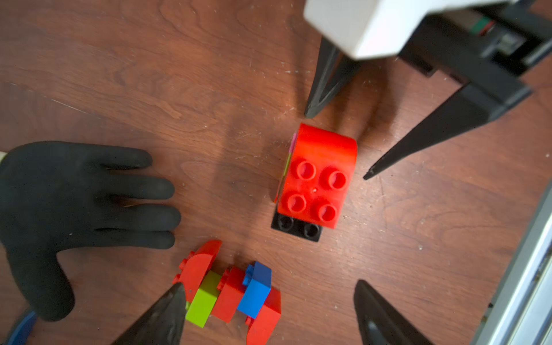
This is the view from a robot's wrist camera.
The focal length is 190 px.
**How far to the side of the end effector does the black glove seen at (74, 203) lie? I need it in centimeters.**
18.3 cm to the left

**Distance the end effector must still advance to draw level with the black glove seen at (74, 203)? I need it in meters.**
0.087 m

